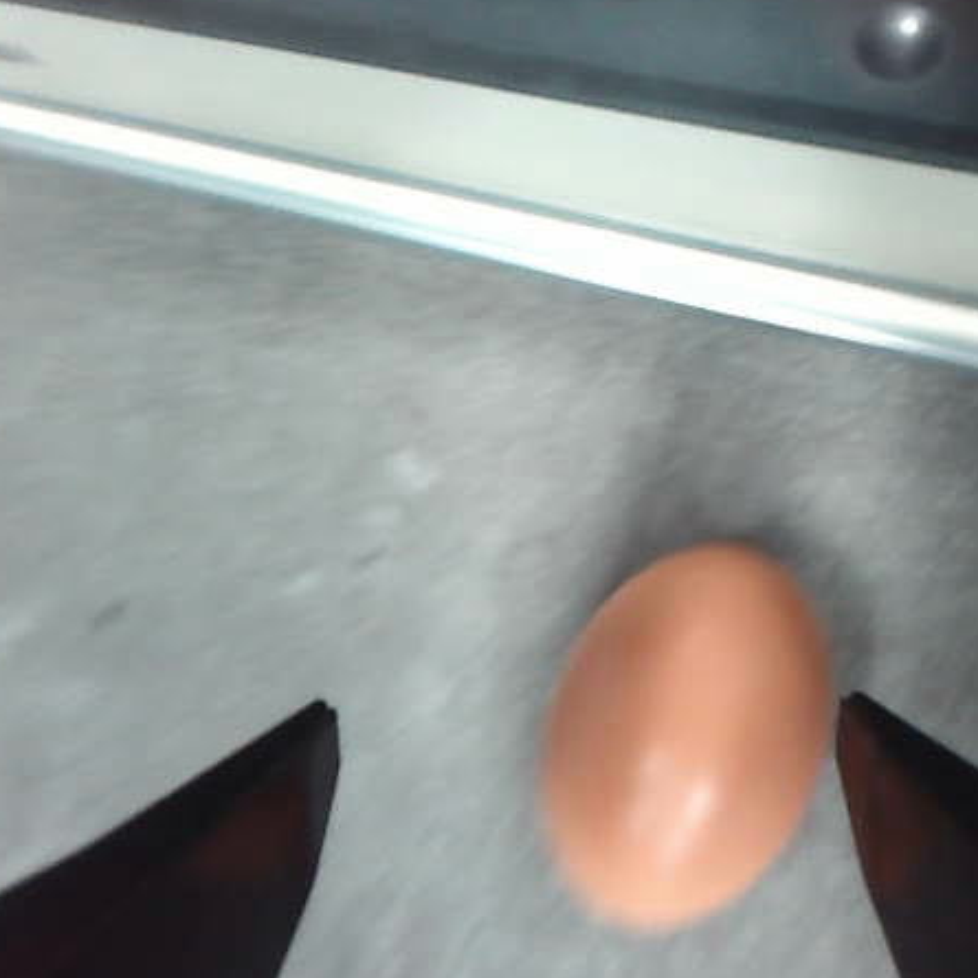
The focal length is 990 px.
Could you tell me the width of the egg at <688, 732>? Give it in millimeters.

43 mm

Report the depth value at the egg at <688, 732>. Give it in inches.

5.8 in

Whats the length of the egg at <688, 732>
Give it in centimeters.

6.2 cm

